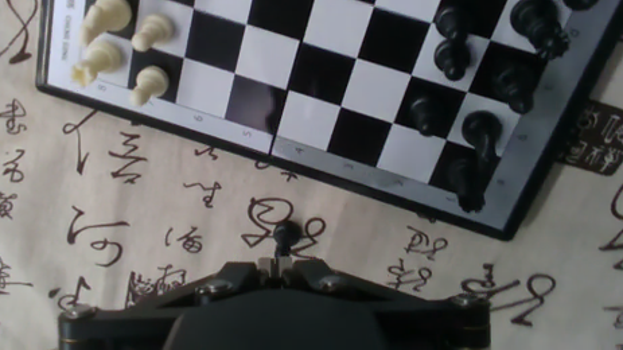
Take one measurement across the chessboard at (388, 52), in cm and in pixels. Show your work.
Physical size ≈ 22.8 cm
Edges: (41, 52), (608, 52)
Size in the image = 608 - 41 = 567 px
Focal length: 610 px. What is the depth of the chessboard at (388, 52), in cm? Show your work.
Distance = focal length * physical size / size in the image = 610 * 22.8 / 567 = 24.5 cm
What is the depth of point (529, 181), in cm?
24.9
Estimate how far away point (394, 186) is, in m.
0.261
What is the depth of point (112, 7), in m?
0.242
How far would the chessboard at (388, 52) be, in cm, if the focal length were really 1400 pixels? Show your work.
Distance = focal length * physical size / size in the image = 1400 * 22.8 / 567 = 56.3 cm
